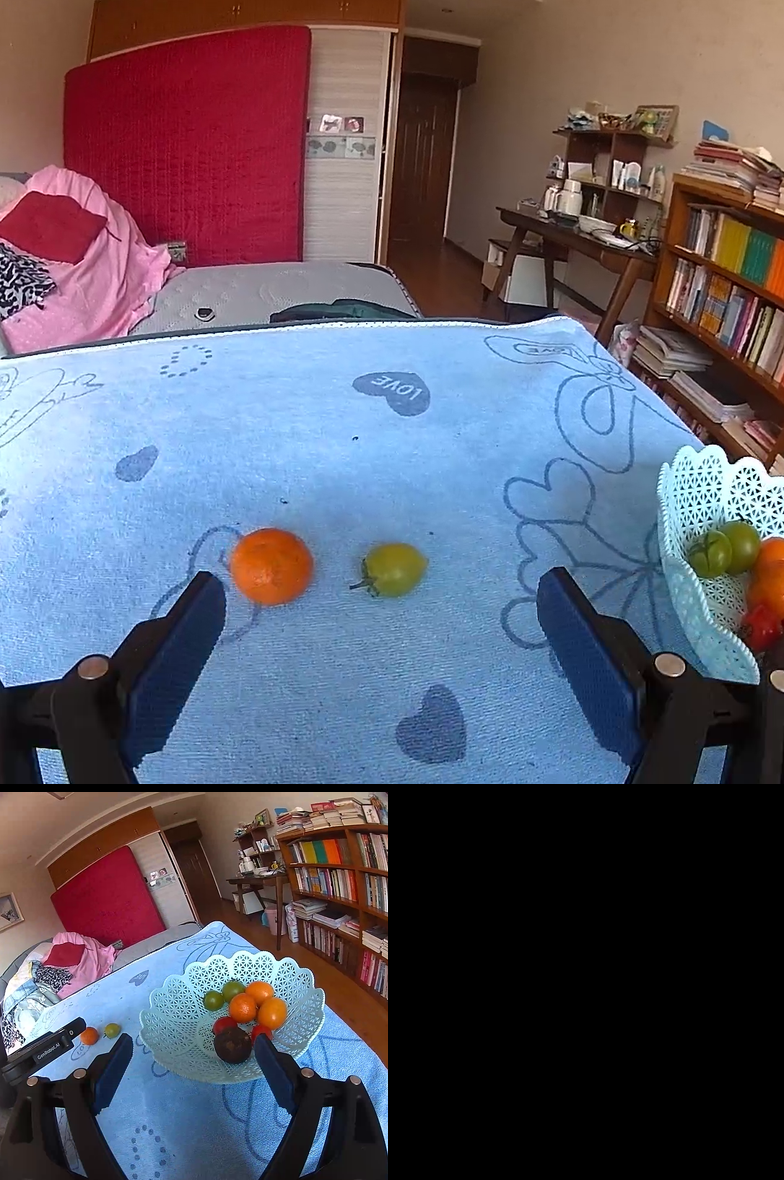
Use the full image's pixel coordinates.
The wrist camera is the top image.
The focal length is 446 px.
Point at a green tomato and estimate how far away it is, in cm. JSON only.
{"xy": [395, 569], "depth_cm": 20.8}
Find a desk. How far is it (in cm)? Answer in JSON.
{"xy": [25, 483], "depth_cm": 24.4}
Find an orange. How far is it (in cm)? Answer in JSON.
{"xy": [270, 566], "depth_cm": 19.4}
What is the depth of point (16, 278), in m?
0.832
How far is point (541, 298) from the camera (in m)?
2.667
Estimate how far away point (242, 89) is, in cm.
201.2
